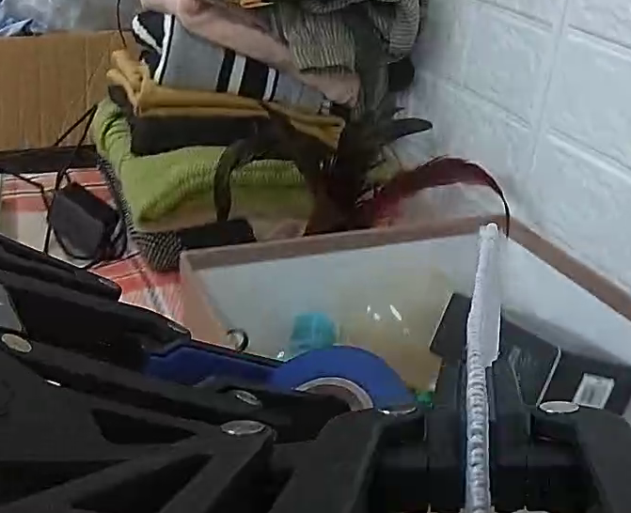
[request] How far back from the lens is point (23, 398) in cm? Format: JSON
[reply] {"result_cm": 12.1}
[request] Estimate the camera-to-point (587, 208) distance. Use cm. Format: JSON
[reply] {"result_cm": 46.4}
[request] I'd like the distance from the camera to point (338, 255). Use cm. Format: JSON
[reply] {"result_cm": 48.8}
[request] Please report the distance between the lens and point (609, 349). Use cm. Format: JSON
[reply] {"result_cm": 45.4}
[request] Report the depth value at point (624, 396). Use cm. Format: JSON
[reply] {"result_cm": 42.4}
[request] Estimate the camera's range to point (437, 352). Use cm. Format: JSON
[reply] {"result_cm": 45.4}
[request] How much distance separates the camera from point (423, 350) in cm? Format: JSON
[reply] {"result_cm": 47.2}
